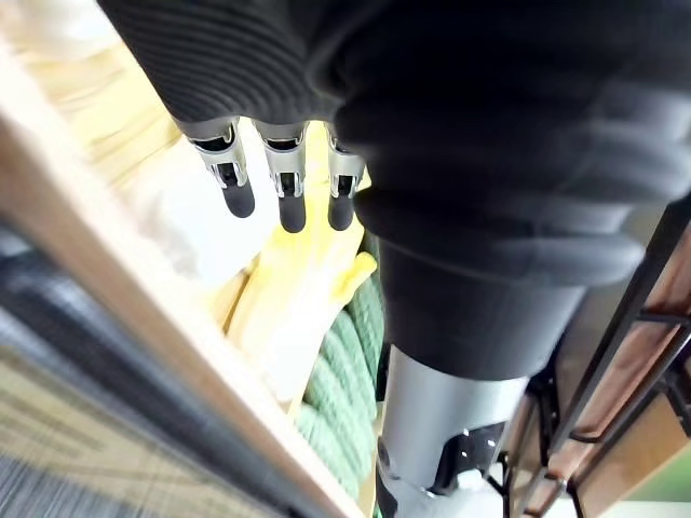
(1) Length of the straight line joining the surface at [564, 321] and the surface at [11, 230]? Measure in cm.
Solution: approx. 12.6 cm
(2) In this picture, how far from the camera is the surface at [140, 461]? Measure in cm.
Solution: approx. 12.7 cm
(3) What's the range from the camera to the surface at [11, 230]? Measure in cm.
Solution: approx. 7.7 cm
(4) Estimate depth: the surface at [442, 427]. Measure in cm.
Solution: approx. 9.6 cm
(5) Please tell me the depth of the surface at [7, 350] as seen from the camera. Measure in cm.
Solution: approx. 8.4 cm
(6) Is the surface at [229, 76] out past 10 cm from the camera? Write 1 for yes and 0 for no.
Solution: 0
